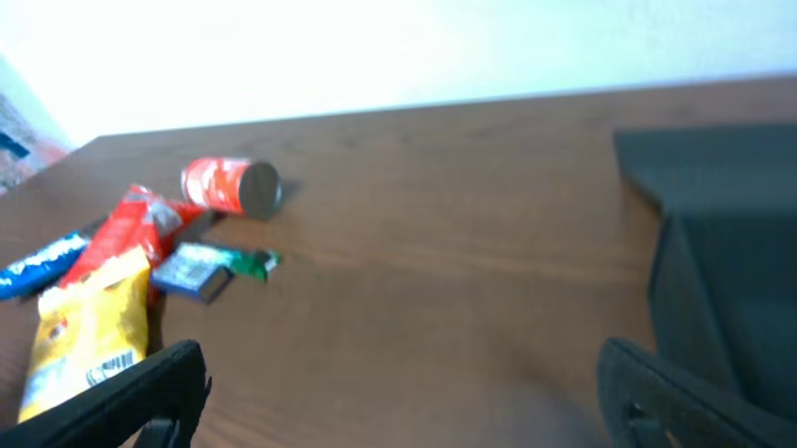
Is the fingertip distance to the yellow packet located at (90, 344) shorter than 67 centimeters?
Yes
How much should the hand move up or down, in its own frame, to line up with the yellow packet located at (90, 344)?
16.6 centimeters down
